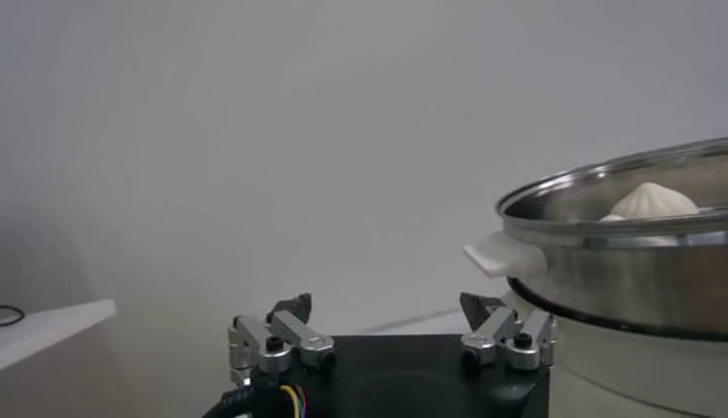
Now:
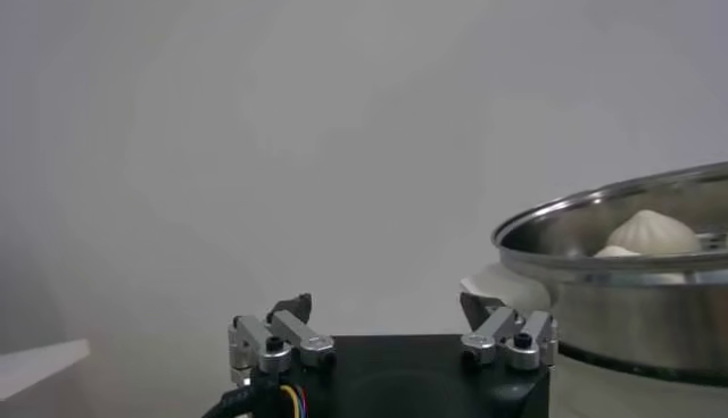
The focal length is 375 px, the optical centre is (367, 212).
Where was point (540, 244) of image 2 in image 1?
[544, 215]
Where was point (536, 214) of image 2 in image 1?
[541, 186]
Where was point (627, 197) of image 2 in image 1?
[631, 170]
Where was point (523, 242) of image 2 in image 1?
[527, 213]
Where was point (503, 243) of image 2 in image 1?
[506, 212]
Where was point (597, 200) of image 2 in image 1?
[601, 174]
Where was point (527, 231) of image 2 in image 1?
[532, 202]
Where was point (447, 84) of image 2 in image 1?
[457, 56]
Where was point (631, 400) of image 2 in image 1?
[620, 355]
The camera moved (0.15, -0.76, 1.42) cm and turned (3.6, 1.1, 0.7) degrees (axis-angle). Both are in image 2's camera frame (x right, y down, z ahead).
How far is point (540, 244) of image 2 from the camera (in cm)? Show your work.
In image 1: (544, 215)
Lens distortion: small
Without the rotation = (544, 215) rotated by (-3.6, -1.1, -0.7) degrees = (536, 236)
Disparity in y = 236 - 244 = -8 px, too small to triangulate
Depth by eye: about 41.1 cm
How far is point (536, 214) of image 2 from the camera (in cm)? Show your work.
In image 1: (541, 186)
Lens distortion: small
Without the rotation = (541, 186) rotated by (-3.6, -1.1, -0.7) degrees = (532, 208)
Disparity in y = 208 - 214 = -6 px, too small to triangulate
Depth by eye: about 42.1 cm
